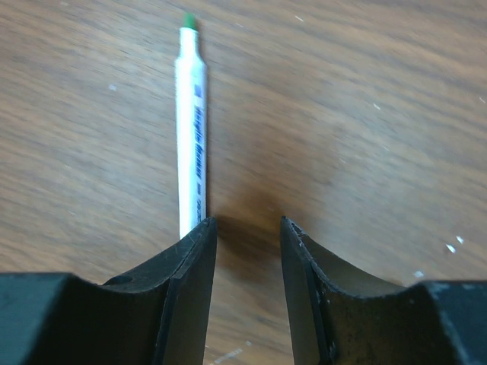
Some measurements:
Along the gripper's pointing direction, how far is the fingertip plane from the white pen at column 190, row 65 (inches)? Format: JSON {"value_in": 1.8}
How much left-right adjustment before the fingers are lined up with the white pen (inches)? Format: JSON Use signs: + is right. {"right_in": -1.0}
